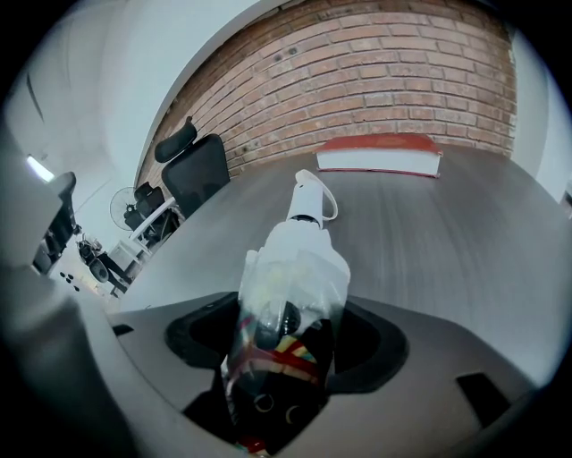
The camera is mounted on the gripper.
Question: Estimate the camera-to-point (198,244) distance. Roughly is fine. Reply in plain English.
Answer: From where the picture was taken, point (198,244) is about 285 millimeters away.

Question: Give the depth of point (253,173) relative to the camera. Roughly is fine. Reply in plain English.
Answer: The range from the camera to point (253,173) is 584 millimeters.

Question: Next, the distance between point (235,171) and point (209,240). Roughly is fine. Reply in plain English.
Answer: The straight-line distance between point (235,171) and point (209,240) is 815 millimeters.

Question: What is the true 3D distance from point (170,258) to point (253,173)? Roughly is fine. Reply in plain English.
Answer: Point (253,173) lies at a distance from point (170,258) of about 470 millimeters.

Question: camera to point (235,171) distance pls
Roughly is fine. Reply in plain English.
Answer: The z-distance from the camera to point (235,171) is 932 millimeters.

